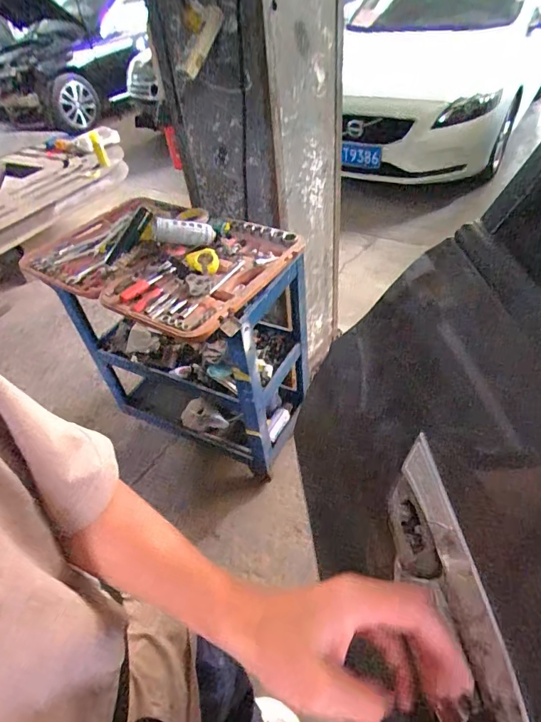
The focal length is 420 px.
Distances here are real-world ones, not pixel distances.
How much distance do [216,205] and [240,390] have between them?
62.5 cm

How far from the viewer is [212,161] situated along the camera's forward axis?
51.09 inches

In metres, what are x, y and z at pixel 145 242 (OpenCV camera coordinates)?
(-0.348, -0.330, 1.180)

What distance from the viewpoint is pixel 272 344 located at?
1453 mm

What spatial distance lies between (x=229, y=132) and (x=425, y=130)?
54.89 inches

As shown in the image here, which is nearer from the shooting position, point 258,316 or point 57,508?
point 57,508

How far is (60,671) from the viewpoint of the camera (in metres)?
0.282

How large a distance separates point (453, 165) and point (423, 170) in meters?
0.163

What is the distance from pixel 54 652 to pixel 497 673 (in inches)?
10.76

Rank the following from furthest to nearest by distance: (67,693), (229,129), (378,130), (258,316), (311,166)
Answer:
1. (378,130)
2. (311,166)
3. (229,129)
4. (258,316)
5. (67,693)

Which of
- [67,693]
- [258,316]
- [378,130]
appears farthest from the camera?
[378,130]

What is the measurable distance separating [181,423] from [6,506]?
1.351 metres

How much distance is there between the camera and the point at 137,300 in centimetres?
109.7

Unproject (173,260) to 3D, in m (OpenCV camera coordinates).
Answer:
(-0.263, -0.271, 1.147)

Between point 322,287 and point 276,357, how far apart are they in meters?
0.454

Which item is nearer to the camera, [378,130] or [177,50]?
[177,50]

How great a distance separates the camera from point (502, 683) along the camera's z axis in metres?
0.244

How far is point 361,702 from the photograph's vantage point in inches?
9.74

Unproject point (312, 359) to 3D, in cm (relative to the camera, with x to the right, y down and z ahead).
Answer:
(19.5, -0.8, 198.2)

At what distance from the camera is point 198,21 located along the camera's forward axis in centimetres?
108.2

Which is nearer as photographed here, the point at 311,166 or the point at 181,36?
the point at 181,36

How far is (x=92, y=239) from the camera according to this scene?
130.3cm

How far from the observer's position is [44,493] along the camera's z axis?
1.023 feet
